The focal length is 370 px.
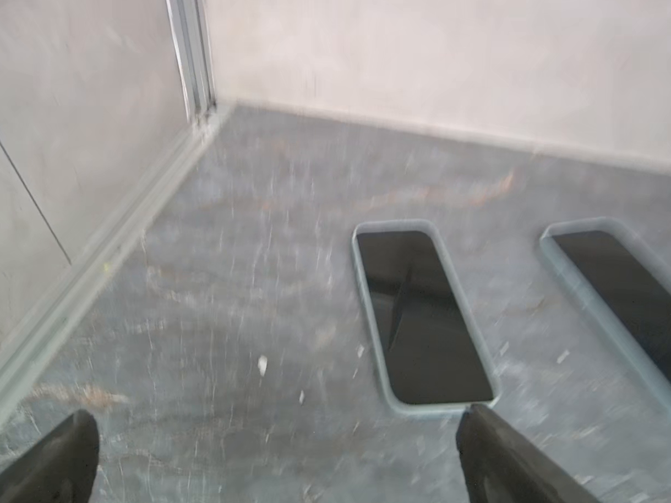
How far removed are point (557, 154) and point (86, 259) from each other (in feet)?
1.753

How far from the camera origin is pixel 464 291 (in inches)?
12.89

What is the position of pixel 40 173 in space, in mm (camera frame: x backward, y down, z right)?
(-285, -64, -259)

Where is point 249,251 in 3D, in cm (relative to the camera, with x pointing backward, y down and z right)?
(-32.7, -0.1, -7.9)

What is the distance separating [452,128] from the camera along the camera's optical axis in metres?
0.486

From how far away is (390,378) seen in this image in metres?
0.261

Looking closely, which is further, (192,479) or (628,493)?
(628,493)

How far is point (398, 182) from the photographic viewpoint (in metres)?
0.411

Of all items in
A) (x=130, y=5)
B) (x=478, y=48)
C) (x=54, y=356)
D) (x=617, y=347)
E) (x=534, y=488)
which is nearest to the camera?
(x=534, y=488)

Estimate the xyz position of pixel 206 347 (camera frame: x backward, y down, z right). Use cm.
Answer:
(-26.6, 6.6, -9.7)

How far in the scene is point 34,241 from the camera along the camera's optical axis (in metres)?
0.295

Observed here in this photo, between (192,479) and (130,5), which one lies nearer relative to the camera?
(192,479)

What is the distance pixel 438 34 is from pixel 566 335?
313 mm

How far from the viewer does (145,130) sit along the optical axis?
41.2 centimetres

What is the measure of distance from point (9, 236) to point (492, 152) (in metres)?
0.503

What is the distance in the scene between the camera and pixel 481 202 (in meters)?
0.403

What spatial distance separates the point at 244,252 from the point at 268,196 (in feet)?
0.245

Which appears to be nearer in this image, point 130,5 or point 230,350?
point 230,350

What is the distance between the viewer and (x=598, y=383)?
0.957 ft

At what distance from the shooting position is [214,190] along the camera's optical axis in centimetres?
37.3

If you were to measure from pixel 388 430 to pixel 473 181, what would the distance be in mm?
274

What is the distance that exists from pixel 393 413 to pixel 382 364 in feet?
0.095

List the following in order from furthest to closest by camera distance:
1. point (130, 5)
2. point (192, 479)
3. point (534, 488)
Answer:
1. point (130, 5)
2. point (192, 479)
3. point (534, 488)
